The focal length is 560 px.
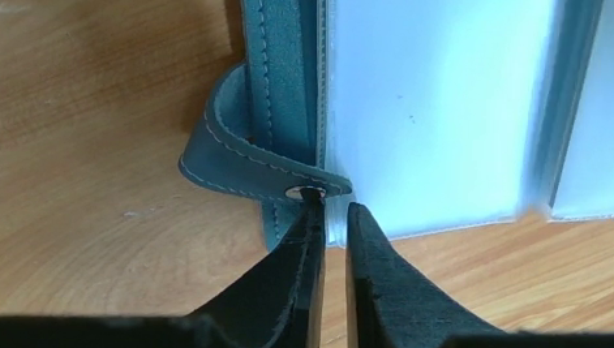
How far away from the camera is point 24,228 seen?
13.5cm

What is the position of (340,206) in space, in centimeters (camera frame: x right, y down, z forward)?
(0.9, 0.8, 14.3)

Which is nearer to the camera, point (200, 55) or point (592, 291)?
point (200, 55)

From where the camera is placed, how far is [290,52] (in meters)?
0.119

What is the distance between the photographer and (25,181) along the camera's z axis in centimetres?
12.7

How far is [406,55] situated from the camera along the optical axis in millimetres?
122

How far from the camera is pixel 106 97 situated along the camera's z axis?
12.0cm

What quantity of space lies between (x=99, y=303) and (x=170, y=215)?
3.4 cm

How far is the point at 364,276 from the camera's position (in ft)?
0.308

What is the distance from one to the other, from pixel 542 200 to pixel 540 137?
2.4cm

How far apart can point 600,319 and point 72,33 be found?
0.770 feet

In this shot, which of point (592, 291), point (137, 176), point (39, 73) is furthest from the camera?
point (592, 291)

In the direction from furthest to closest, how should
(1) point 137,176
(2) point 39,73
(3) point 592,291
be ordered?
1. (3) point 592,291
2. (1) point 137,176
3. (2) point 39,73

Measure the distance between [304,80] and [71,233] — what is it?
0.068 metres

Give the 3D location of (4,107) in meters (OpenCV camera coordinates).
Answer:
(-0.061, -0.014, 0.116)

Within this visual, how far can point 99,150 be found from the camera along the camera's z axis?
0.127m

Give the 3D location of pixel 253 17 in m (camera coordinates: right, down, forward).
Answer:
(-0.011, -0.032, 0.113)

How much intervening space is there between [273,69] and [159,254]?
0.061m

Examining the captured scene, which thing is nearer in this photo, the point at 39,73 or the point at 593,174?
the point at 39,73

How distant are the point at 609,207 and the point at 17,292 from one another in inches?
6.39

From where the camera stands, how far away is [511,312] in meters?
0.216

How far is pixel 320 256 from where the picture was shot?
10.8 cm
